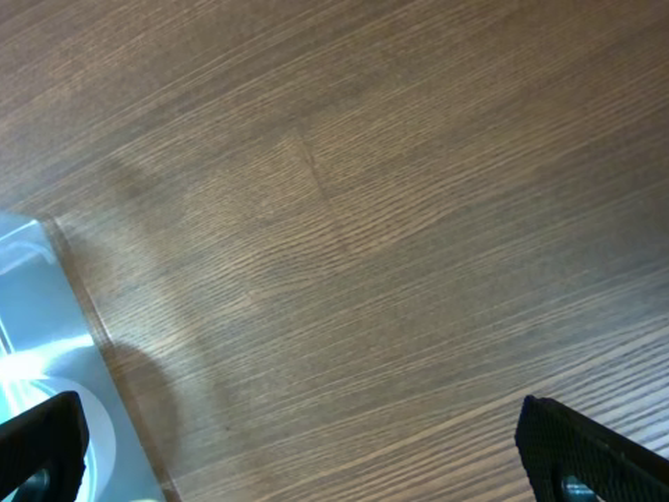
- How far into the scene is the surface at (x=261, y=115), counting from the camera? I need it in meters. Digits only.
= 0.314
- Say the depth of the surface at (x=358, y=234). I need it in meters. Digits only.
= 0.306
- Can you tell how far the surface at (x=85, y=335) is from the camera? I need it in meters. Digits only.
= 0.316
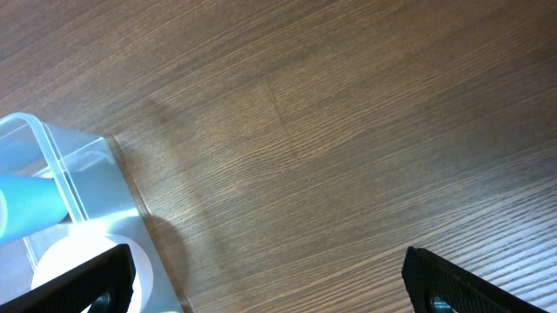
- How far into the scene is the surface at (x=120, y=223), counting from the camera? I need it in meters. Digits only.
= 0.291
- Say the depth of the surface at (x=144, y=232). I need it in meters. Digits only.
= 0.322
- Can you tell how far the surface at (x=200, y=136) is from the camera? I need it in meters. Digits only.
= 0.321
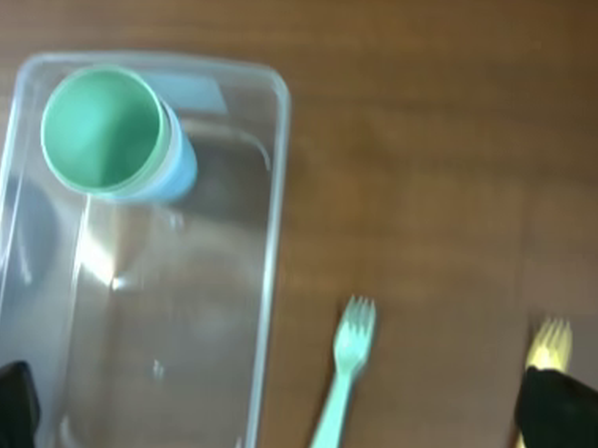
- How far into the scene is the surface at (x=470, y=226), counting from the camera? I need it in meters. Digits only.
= 0.408
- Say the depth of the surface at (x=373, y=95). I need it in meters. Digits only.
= 0.421
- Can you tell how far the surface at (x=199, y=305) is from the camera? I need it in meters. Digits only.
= 0.411
